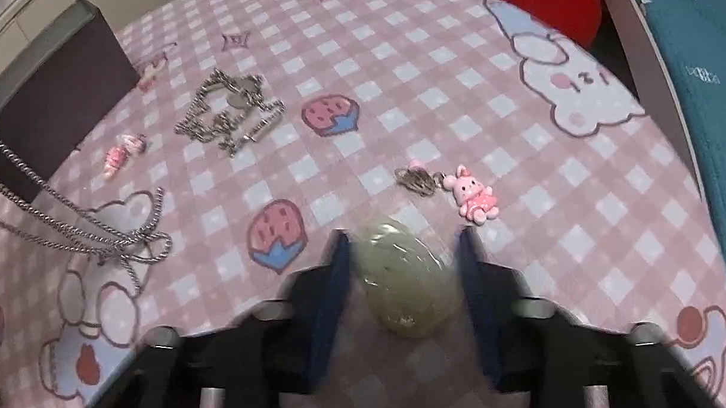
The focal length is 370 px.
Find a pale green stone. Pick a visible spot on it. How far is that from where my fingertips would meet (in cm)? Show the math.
Where the fingertips would meet: at (403, 255), depth ≈ 12.9 cm
Pale green stone: at (410, 281), depth ≈ 11.5 cm
Ahead = object depth − fingertip depth = 11.5 − 12.9 = -1.4 cm
Right of the fingertips ≈ 0.2 cm
Down from the fingertips ≈ 0.5 cm
Straight-line distance = √(ahead² + right² + down²) = √((-1.4)² + 0.2² + 0.5²) = 1.5 cm
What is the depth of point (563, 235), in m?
0.133
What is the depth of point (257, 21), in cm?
24.5
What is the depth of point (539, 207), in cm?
14.2
